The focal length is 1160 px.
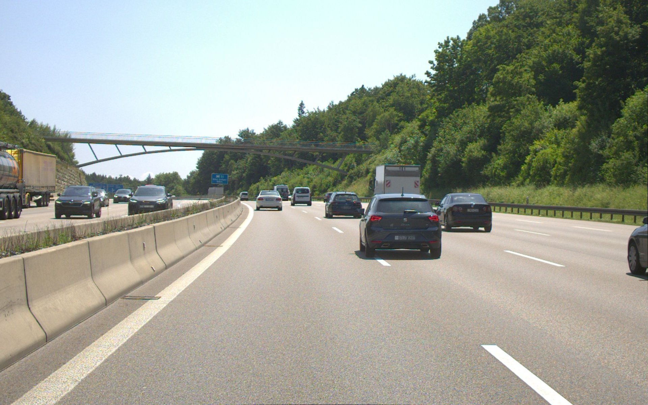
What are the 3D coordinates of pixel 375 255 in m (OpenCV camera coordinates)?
(1.22, 1.31, 26.45)

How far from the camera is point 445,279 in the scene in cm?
1993

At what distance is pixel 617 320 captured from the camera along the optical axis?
13738 millimetres

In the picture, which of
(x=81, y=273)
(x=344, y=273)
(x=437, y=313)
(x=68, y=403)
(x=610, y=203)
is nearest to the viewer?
(x=68, y=403)

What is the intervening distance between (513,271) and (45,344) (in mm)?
12648

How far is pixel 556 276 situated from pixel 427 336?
9098 millimetres

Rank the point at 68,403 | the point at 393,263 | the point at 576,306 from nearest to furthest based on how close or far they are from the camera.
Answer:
the point at 68,403, the point at 576,306, the point at 393,263

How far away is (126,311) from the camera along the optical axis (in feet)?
46.1

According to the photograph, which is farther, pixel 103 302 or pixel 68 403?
pixel 103 302

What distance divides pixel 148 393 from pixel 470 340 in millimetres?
4277

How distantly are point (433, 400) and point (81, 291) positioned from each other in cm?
591

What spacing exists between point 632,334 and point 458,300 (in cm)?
393

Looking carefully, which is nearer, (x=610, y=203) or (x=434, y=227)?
(x=434, y=227)

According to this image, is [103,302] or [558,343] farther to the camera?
[103,302]

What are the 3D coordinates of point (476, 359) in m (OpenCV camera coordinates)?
(1.39, 1.45, 10.43)

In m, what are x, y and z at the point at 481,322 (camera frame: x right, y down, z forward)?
(1.85, 1.42, 13.37)

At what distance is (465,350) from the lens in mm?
11015

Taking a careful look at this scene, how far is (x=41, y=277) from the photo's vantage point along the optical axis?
11356mm

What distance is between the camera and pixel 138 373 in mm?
9410

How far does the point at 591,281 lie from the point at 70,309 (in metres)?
10.4

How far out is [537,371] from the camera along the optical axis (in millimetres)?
9801

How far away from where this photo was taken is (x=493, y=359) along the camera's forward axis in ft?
34.3

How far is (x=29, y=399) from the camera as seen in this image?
323 inches
